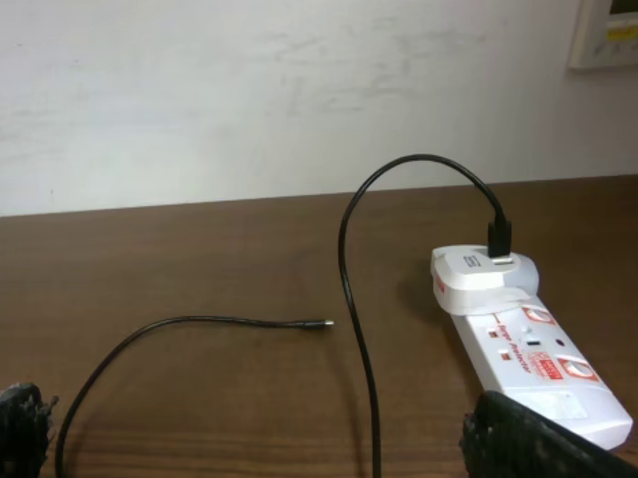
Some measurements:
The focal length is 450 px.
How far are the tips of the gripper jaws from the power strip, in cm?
roughly 25.9 centimetres
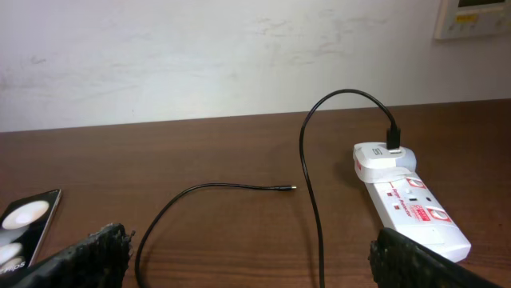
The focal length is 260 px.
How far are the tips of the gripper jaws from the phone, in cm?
roughly 43.2 centimetres
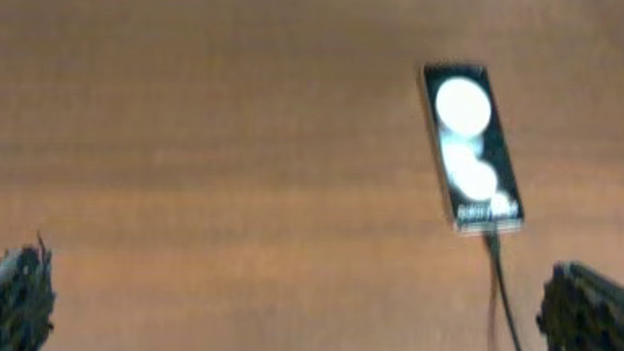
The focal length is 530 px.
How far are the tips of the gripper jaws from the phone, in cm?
roughly 44.2 centimetres
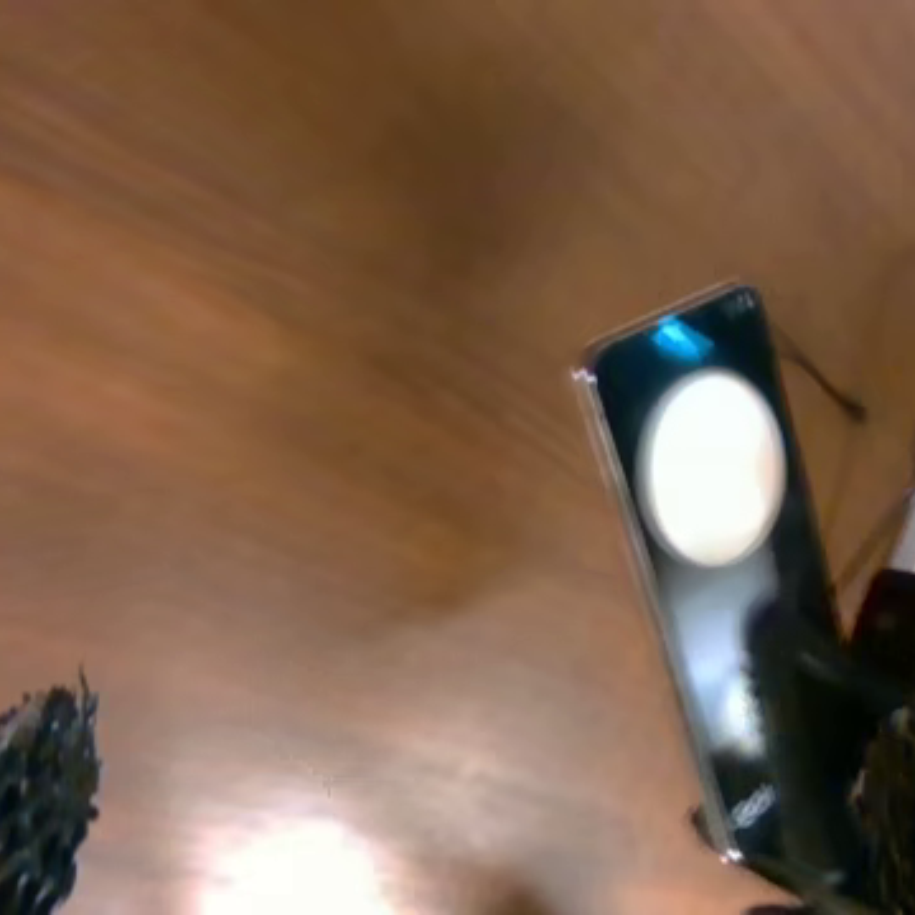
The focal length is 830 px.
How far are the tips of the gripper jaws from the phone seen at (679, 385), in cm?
roughly 15.1 centimetres
